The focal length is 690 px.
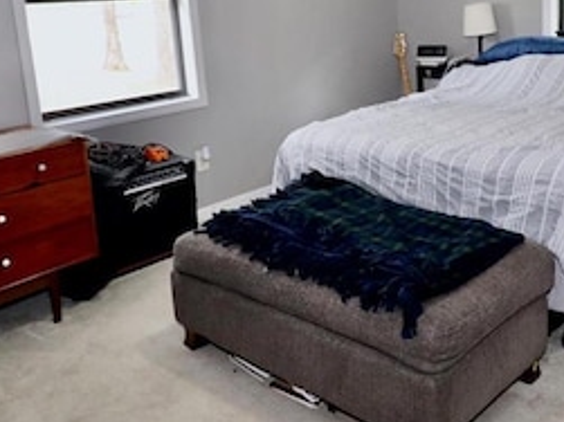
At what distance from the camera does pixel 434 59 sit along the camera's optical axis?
494 cm

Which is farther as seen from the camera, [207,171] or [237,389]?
[207,171]

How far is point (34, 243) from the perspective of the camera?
3006 mm

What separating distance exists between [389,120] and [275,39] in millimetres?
1564

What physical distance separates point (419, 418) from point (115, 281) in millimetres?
2021

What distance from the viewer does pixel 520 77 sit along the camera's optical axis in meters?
3.72

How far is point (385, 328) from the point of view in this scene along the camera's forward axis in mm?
2021

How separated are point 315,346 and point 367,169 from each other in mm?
935

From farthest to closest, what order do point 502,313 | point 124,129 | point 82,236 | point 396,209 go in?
1. point 124,129
2. point 82,236
3. point 396,209
4. point 502,313

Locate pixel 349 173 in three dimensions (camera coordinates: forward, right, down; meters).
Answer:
(3.00, 0.30, -0.17)

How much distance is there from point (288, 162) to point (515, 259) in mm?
1321

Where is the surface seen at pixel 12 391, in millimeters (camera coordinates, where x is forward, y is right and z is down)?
(2727, -954, 631)

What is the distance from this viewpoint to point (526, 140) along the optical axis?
2718mm

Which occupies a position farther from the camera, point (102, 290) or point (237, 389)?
point (102, 290)

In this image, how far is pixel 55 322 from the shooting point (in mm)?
3237

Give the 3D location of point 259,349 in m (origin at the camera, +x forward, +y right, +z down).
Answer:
(2.48, -0.06, 0.46)

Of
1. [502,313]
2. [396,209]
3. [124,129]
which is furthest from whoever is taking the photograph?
[124,129]

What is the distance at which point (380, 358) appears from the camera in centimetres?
206

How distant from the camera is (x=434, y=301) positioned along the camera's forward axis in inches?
79.0

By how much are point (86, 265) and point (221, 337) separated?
102cm

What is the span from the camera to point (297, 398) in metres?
2.48

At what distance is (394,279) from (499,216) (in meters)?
0.68

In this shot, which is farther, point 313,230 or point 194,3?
point 194,3
